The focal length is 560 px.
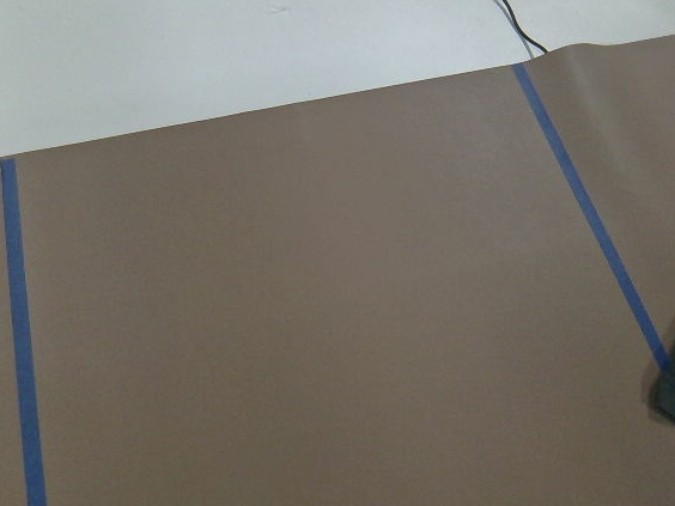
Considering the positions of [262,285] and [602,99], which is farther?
[602,99]

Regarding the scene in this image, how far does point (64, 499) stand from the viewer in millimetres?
317

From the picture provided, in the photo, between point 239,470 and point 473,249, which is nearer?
point 239,470

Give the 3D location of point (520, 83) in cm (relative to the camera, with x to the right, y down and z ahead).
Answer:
(15.1, -14.1, 45.9)

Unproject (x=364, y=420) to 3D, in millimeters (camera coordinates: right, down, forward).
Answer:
(17, 104, 347)

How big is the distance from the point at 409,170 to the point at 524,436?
0.20m

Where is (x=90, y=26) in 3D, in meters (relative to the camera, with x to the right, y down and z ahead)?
(-0.251, -0.230, 0.565)

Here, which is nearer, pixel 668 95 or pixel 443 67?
pixel 668 95

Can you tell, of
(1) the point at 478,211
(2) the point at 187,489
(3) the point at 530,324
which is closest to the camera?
(2) the point at 187,489

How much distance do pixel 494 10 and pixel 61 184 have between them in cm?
49.6

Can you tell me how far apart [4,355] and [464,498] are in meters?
0.29

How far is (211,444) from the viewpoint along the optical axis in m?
0.33

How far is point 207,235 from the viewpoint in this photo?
385mm

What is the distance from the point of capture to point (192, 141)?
41.2 cm

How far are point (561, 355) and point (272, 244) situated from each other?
8.29 inches

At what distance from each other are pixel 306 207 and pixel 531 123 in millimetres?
196

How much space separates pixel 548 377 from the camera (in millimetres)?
367

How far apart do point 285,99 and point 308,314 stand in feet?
0.88

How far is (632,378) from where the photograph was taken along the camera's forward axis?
1.220 feet

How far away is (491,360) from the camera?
0.37 m

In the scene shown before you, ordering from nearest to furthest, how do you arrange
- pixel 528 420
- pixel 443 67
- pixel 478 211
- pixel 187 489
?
1. pixel 187 489
2. pixel 528 420
3. pixel 478 211
4. pixel 443 67

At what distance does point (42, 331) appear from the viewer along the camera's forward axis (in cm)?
35.1

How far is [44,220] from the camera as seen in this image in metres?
0.38
